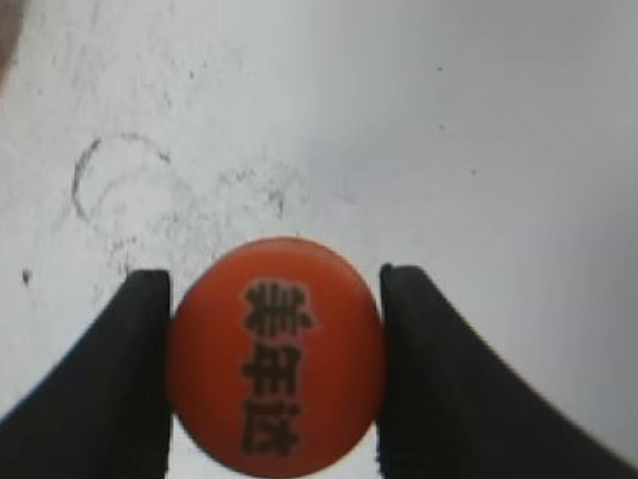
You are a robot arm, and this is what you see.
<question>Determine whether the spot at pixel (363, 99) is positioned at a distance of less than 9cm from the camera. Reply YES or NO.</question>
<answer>NO</answer>
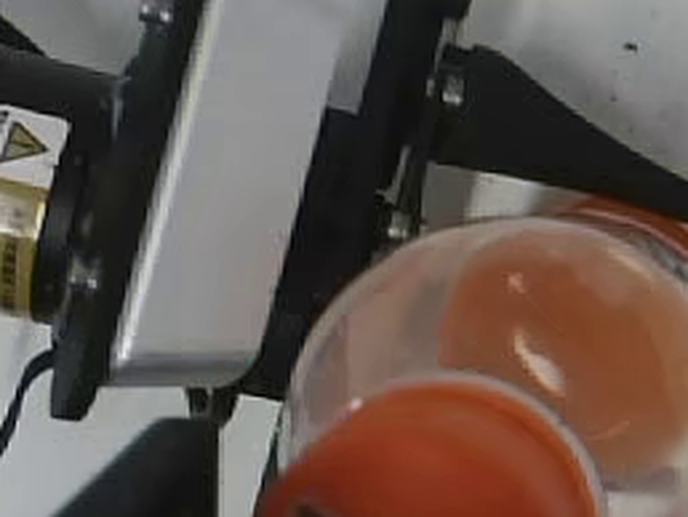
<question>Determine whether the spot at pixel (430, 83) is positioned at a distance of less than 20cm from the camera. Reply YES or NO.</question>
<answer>NO</answer>
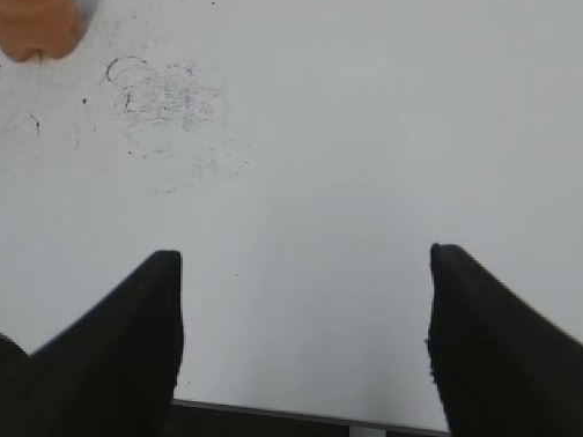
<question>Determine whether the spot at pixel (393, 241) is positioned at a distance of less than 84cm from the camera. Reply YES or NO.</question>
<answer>YES</answer>
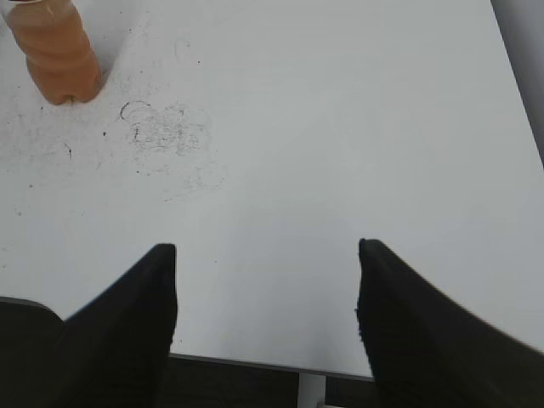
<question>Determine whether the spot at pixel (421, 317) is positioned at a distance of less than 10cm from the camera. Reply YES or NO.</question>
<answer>YES</answer>
